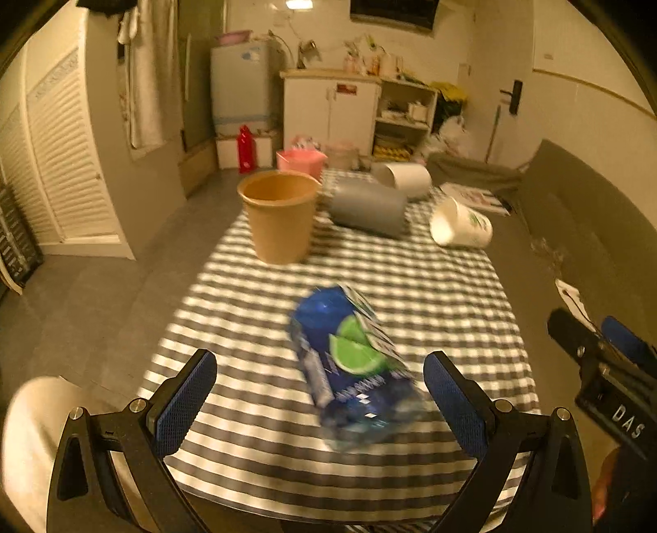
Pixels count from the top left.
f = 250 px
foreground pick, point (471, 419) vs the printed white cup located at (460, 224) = point (471, 419)
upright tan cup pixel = (279, 217)
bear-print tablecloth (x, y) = not in the image
